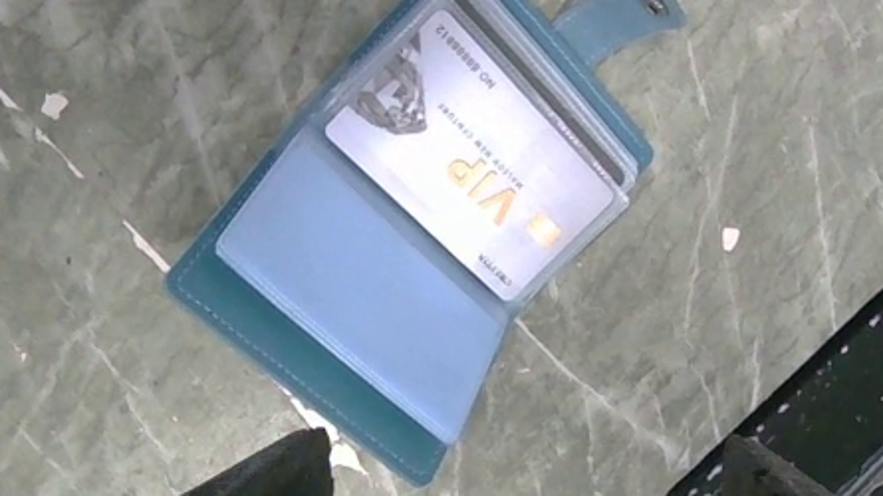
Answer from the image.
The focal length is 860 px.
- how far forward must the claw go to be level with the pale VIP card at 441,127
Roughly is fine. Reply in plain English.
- Counting only the direction the gripper points, the pale VIP card at 441,127 is ahead of the jaw tips by 15 centimeters.
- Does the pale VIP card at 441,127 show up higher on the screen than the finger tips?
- Yes.
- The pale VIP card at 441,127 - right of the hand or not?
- No
